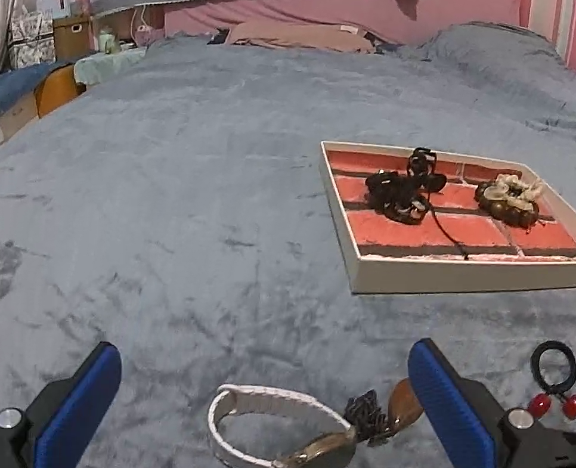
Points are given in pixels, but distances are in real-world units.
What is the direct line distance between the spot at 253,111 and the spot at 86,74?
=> About 56.5 inches
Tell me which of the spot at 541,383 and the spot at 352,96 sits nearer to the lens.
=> The spot at 541,383
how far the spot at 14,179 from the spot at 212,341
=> About 15.8 inches
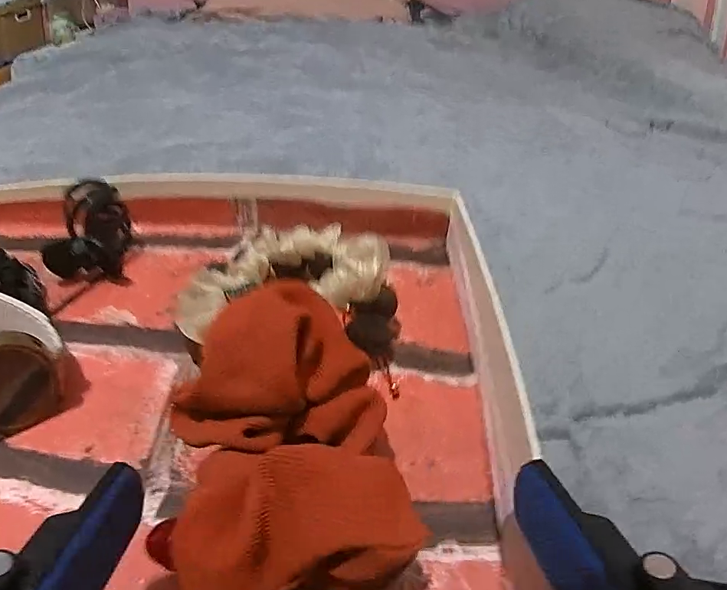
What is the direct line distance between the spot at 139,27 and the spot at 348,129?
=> About 44.1 inches
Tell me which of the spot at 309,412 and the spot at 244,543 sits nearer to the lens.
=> The spot at 244,543
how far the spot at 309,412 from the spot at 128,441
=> About 3.2 inches
